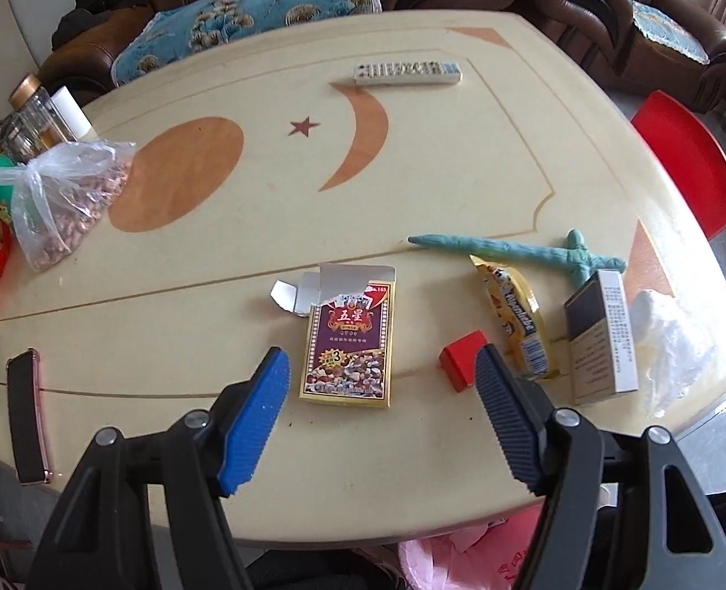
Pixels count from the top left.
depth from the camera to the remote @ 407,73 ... 37 cm
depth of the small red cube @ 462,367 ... 21 cm
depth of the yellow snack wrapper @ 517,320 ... 22 cm
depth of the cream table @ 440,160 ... 32 cm
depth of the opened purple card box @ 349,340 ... 23 cm
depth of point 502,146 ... 32 cm
